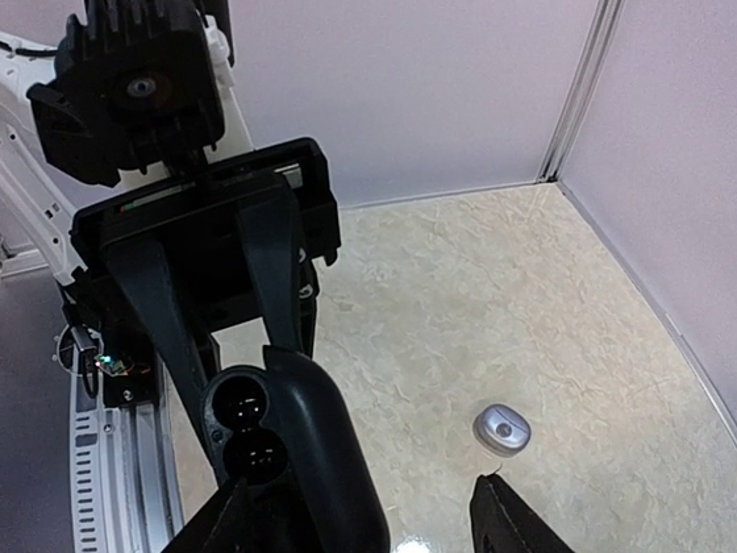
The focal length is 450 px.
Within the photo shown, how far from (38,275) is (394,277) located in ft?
1.77

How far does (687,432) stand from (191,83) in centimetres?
66.5

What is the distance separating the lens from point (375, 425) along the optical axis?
47.4cm

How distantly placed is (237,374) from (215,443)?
19mm

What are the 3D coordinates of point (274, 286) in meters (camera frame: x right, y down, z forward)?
(-0.028, 0.003, 0.132)

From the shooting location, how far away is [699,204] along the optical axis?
1.752ft

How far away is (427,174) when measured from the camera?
760 millimetres

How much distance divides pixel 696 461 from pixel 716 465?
40 mm

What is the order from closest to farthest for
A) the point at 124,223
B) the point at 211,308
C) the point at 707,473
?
the point at 124,223 < the point at 211,308 < the point at 707,473

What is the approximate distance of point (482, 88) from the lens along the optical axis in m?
0.66

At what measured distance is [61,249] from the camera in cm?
36.3

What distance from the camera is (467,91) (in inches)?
25.76

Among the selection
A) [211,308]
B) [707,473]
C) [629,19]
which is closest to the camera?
[211,308]

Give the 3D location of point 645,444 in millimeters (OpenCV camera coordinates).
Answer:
(353, 214, 470)

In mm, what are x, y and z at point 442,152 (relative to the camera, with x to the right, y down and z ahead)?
(126, -210, 733)

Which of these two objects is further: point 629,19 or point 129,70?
point 629,19

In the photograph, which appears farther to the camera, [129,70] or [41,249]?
[41,249]

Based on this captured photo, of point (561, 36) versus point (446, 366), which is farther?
point (561, 36)

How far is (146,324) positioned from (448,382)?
0.44 m

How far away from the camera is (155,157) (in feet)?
0.37

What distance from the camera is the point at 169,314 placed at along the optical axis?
0.13 metres

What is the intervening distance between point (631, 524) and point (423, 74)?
65.6cm

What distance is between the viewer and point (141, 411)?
0.45m
